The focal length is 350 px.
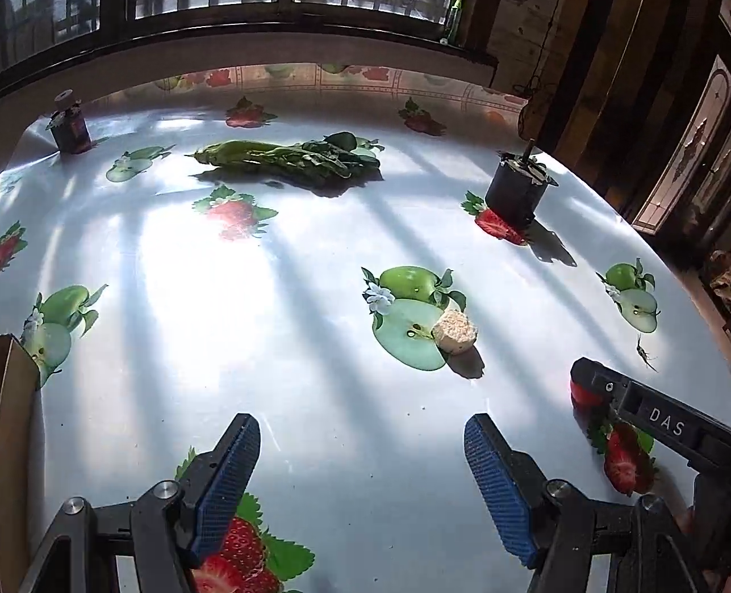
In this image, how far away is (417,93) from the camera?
1.634 feet

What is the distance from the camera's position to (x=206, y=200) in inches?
11.24

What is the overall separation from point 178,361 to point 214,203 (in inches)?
6.42

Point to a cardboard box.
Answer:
(15, 390)

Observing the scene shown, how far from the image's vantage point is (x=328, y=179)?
333mm

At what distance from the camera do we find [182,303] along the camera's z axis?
20.6cm

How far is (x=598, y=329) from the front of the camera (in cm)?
26.0

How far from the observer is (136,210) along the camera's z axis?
0.265m

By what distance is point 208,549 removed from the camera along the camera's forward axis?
0.195ft

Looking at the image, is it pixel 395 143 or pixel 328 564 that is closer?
pixel 328 564

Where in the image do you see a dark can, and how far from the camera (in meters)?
(517, 186), 0.321 meters

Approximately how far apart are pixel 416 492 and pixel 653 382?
250 millimetres

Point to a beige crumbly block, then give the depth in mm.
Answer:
[454, 330], 210 mm

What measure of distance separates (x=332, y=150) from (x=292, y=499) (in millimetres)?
311

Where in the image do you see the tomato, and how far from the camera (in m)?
(582, 395), 0.191 m

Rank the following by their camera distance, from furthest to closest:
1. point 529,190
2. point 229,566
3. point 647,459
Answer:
point 529,190
point 647,459
point 229,566

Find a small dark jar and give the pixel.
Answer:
(70, 127)

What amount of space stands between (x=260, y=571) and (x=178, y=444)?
0.075m

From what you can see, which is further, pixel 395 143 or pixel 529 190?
pixel 395 143

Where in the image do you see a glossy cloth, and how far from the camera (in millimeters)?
(306,340), 203 millimeters

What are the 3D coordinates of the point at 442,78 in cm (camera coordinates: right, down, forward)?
(12.2, -35.2, 47.2)

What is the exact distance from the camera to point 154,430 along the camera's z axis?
14.8 centimetres

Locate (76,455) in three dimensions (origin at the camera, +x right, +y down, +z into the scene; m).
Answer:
(-0.157, 0.082, 0.125)
